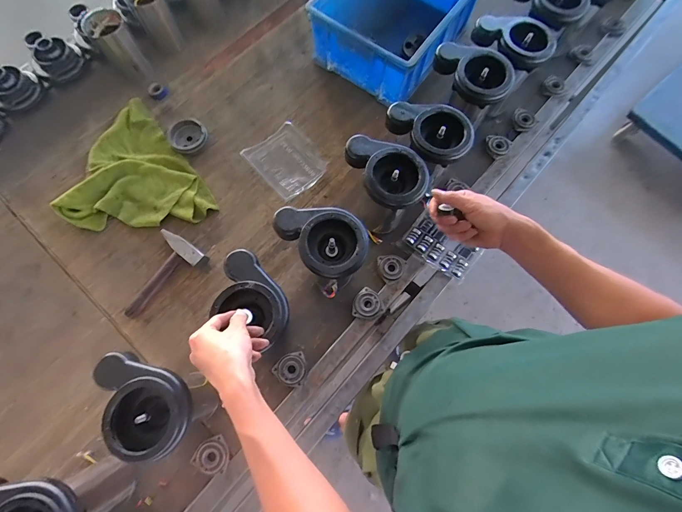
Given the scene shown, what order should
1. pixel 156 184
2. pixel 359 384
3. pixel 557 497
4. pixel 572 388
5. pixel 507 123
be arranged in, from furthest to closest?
1. pixel 507 123
2. pixel 156 184
3. pixel 359 384
4. pixel 572 388
5. pixel 557 497

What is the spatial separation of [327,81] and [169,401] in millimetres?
828

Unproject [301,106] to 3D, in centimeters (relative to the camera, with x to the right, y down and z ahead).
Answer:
(-10.5, -40.0, 85.5)

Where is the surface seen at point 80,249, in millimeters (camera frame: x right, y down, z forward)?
(-601, -14, 735)

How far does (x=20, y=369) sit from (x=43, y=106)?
2.223 ft

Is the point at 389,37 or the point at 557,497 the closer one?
the point at 557,497

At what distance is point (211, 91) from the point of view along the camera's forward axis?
863 mm

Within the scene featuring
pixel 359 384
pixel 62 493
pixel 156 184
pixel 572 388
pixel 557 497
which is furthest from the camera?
pixel 156 184

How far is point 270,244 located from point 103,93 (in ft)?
2.11

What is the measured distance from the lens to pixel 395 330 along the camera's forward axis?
2.264 feet

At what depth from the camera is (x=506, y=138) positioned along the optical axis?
84.0cm

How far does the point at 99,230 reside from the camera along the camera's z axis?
749 mm

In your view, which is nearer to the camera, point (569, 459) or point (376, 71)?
point (569, 459)

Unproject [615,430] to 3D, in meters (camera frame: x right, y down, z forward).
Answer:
(0.198, 0.125, 0.230)

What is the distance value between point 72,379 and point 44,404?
2.79 inches

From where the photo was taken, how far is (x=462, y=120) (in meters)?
0.63

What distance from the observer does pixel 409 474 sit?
0.39 m

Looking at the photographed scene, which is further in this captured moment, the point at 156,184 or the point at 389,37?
the point at 389,37

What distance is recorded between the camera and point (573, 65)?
103.8 centimetres

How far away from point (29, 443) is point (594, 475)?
2.997 ft

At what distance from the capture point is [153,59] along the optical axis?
920mm

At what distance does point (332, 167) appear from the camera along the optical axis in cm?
77.6

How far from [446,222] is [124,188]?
74.6 cm
